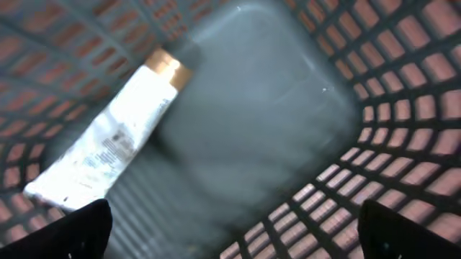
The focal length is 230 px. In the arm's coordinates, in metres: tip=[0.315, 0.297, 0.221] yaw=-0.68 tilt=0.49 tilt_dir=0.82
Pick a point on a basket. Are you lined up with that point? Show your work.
Basket: pixel (411, 108)
Where the gripper would land: (224, 161)
Gap right in the image ≈ 0.169 m
Gap up in the image ≈ 0.058 m
Image right, in the arm's axes = (cos(yaw), sin(yaw)) = (cos(-0.68), sin(-0.68)) = (0.778, -0.629)
Image up, in the arm's axes = (-sin(yaw), cos(yaw)) = (0.629, 0.778)
Move = gap right × image right + gap up × image up = 0.169 × (0.778, -0.629) + 0.058 × (0.629, 0.778) = (0.168, -0.061) m
Target = tip + move = (0.315, 0.297) + (0.168, -0.061) = (0.483, 0.236) m
Length of the move = √(0.168² + (-0.061)²) = 0.179 m
Lined up (within 0.02 m)? 0.179 ≥ 0.02, so no
